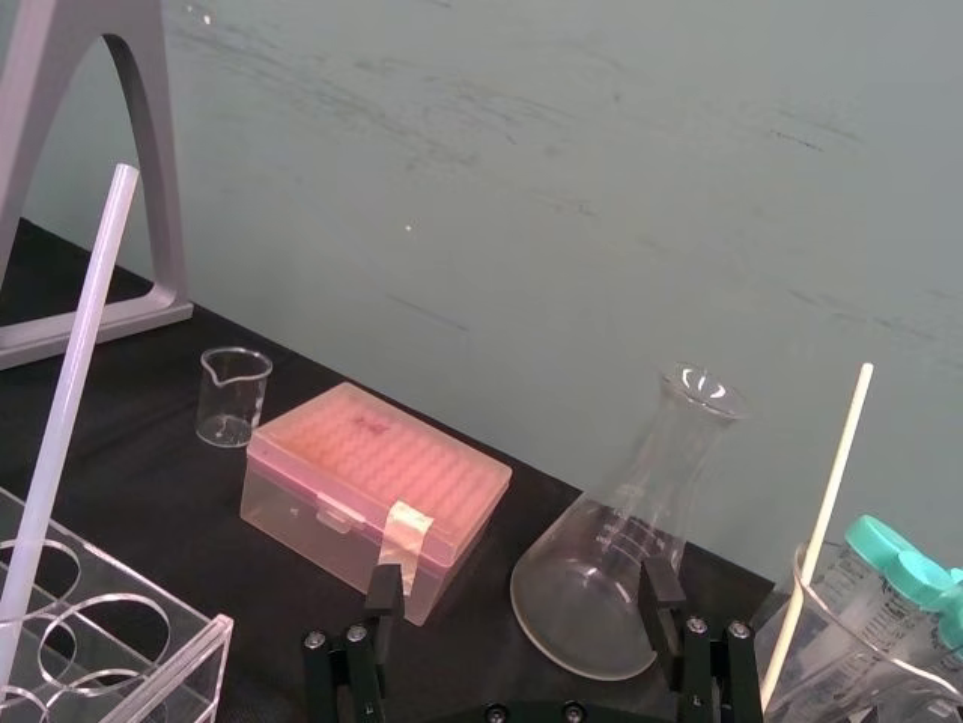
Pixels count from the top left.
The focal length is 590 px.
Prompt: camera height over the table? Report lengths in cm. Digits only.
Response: 23.8

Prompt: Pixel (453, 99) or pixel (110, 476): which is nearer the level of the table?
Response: pixel (110, 476)

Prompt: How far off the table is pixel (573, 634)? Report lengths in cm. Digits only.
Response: 1.7

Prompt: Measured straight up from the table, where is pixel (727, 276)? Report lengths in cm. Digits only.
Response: 14.6

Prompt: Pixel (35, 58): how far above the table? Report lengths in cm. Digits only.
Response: 17.6

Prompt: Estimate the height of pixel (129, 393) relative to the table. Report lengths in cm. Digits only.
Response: 0.0

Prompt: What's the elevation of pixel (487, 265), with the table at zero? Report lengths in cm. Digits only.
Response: 5.6

